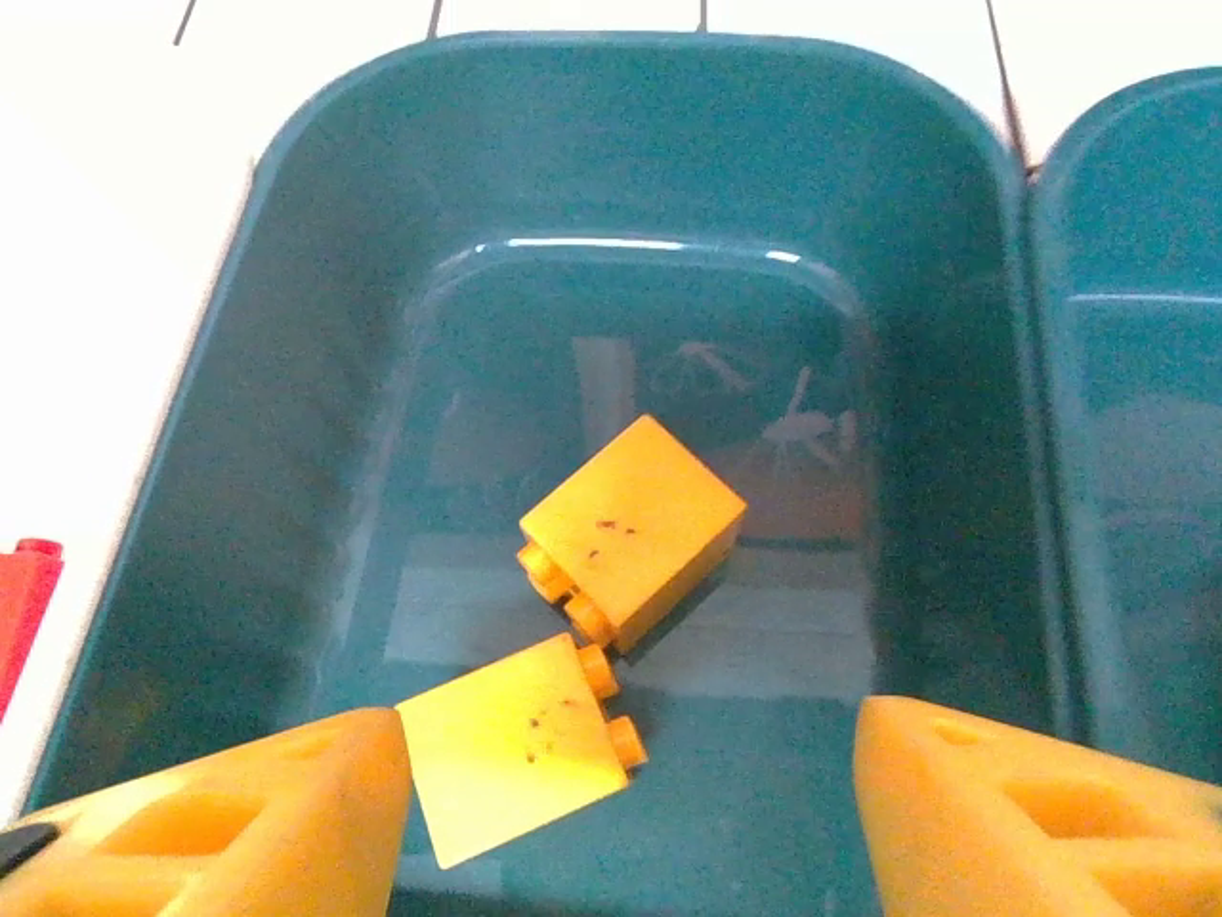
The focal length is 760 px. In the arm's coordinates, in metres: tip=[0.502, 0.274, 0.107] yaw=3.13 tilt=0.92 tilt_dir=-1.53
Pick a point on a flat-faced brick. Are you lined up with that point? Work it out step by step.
Flat-faced brick: pixel (516, 746)
Where the gripper would land if it went straight down: (653, 786)
Error right in the image ≈ -0.025 m
Error up in the image ≈ 0.006 m
Image right, in the arm's axes = (cos(yaw), sin(yaw)) = (cos(3.13), sin(3.13)) = (-1.000, 0.012)
Image up, in the arm's axes = (-sin(yaw), cos(yaw)) = (-0.012, -1.000)
Move = error right × image right + error up × image up = -0.025 × (-1.000, 0.012) + 0.006 × (-0.012, -1.000) = (0.025, -0.006) m
Target = tip + move = (0.502, 0.274) + (0.025, -0.006) = (0.527, 0.268) m
Length of the move = √(0.025² + (-0.006)²) = 0.026 m
Lined up (within 0.02 m)? 0.026 ≥ 0.02, so no
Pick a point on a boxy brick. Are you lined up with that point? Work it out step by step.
Boxy brick: pixel (631, 526)
Where the gripper would land if it went straight down: (653, 786)
Error right in the image ≈ -0.002 m
Error up in the image ≈ 0.049 m
Image right, in the arm's axes = (cos(yaw), sin(yaw)) = (cos(3.13), sin(3.13)) = (-1.000, 0.012)
Image up, in the arm's axes = (-sin(yaw), cos(yaw)) = (-0.012, -1.000)
Move = error right × image right + error up × image up = -0.002 × (-1.000, 0.012) + 0.049 × (-0.012, -1.000) = (0.001, -0.049) m
Target = tip + move = (0.502, 0.274) + (0.001, -0.049) = (0.503, 0.225) m
Length of the move = √(0.001² + (-0.049)²) = 0.049 m
Lined up (within 0.02 m)? 0.049 ≥ 0.02, so no
